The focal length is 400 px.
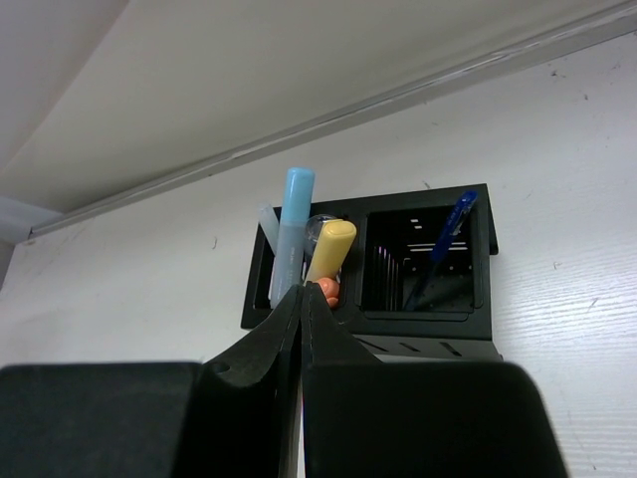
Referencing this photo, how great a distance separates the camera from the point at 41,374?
1.32 inches

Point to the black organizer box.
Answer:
(418, 346)

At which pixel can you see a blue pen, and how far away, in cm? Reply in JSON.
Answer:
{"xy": [448, 233], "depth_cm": 27.5}

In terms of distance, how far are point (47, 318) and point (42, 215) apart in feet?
0.98

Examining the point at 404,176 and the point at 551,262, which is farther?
the point at 404,176

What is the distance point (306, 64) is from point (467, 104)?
0.635 feet

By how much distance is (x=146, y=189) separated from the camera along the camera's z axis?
66.6 cm

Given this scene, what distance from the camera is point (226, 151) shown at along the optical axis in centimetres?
61.6

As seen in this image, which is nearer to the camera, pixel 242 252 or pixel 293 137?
pixel 242 252

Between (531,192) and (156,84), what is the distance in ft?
1.46

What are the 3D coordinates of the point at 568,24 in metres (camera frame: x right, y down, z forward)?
(0.277, -0.242, 0.433)

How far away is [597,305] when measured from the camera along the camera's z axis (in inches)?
12.60

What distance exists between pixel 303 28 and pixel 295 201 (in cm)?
23.0

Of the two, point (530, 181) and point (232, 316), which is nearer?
point (530, 181)

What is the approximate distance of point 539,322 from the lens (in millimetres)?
334

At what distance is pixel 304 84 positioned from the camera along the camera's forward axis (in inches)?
19.60

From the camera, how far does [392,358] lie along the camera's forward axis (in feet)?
1.24

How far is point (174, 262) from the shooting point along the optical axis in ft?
1.85

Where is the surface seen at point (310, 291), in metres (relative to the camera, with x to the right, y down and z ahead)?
(-0.004, 0.017, 0.133)
